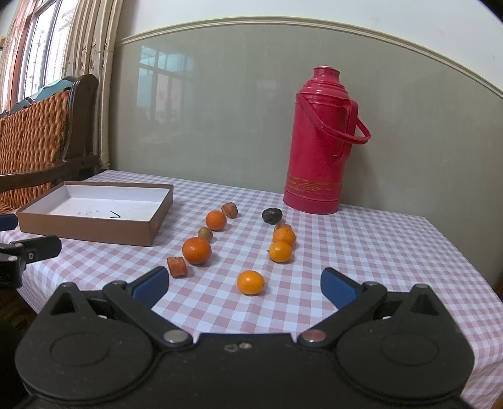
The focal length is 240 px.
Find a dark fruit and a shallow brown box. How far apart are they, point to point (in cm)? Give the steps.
Dark fruit: at (271, 216), depth: about 47.3 cm
Shallow brown box: at (109, 203), depth: about 49.2 cm
Gap across the image: about 38.0 cm
Depth gap = 49.2 - 47.3 = 1.9 cm
Straight-line distance = sqrt(gap across the image^2 + depth gap^2) = sqrt(38.0^2 + 1.9^2) = 38.0 cm
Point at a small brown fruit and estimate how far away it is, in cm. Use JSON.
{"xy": [205, 230], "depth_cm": 38.1}
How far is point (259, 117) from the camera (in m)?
0.654
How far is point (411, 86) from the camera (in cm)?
49.4
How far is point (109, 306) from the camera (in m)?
0.075
